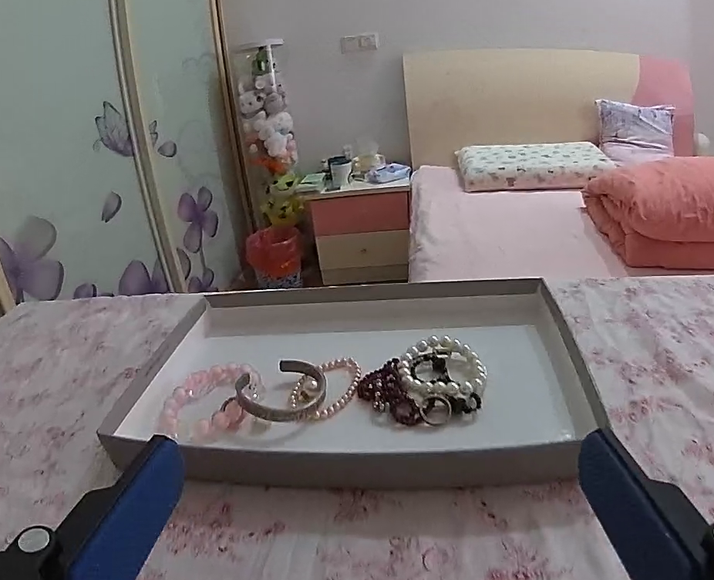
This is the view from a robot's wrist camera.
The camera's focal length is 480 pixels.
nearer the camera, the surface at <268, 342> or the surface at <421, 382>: surface at <421, 382>
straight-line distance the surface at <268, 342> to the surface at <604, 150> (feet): 7
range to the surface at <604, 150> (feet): 6
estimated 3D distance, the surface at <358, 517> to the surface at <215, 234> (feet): 7
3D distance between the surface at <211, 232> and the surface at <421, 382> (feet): 6
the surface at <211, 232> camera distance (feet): 7
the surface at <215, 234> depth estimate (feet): 7
